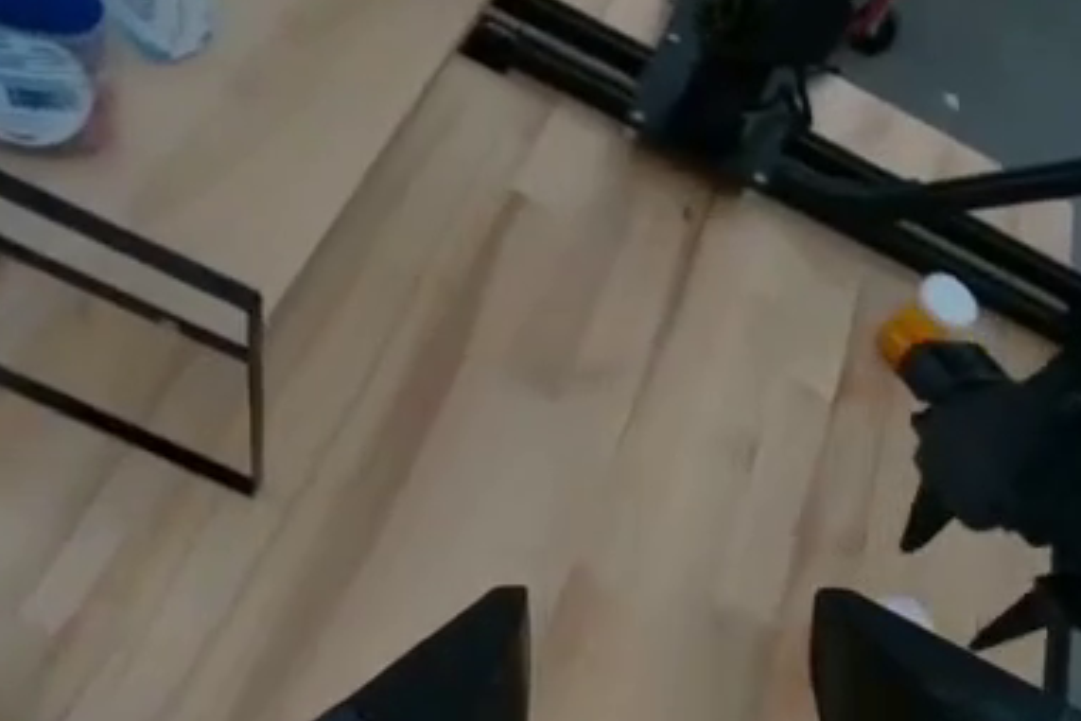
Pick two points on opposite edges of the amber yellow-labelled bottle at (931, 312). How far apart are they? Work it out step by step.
Physical span ≈ 7.6 cm
Opposite edges: (878, 339), (972, 292)
Span in pixels = sqrt((972 - 878)^2 + (339 - 292)^2) = 105 px
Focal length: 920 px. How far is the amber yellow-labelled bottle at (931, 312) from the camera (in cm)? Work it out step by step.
Depth = focal length * physical span / span in pixels = 920 * 7.6 / 105 = 66.6 cm
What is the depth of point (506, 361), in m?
0.606
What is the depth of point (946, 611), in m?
0.636
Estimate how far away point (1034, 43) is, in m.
2.661
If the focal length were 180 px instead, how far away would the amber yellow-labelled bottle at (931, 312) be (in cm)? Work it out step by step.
Depth = focal length * physical span / span in pixels = 180 * 7.6 / 105 = 13.0 cm
